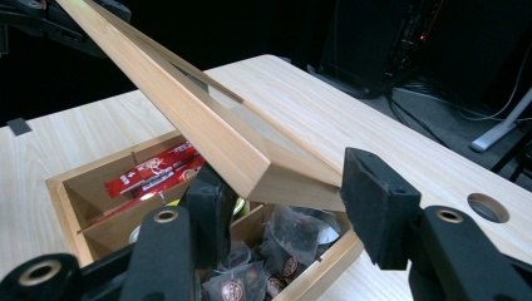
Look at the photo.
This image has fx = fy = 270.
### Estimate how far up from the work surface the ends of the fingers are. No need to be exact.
0.20 metres

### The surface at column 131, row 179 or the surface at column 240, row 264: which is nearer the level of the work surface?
the surface at column 240, row 264

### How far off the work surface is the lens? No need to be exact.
0.28 metres

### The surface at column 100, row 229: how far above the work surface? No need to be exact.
0.07 metres

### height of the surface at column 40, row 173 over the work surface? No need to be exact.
0.00 metres

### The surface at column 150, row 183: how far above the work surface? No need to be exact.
0.07 metres

